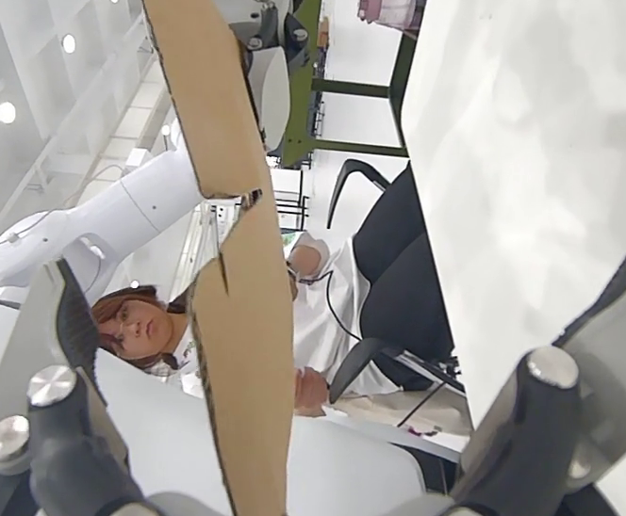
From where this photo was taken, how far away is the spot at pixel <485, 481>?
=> roughly 0.065 m
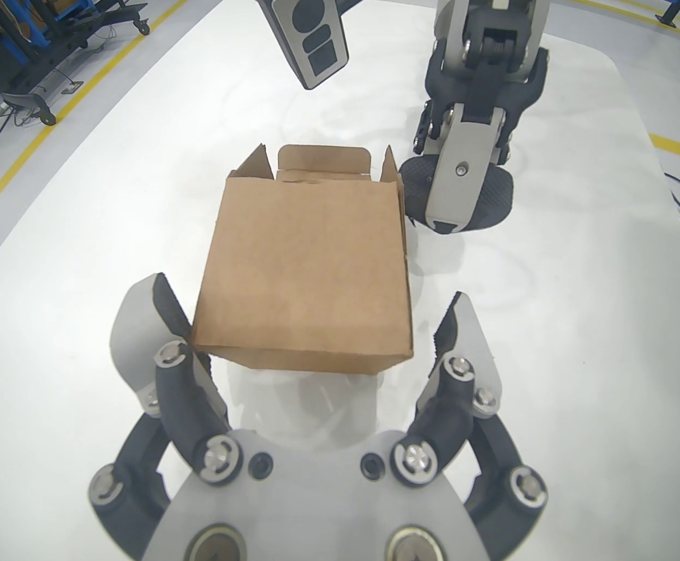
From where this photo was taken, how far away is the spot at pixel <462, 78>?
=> roughly 0.112 m
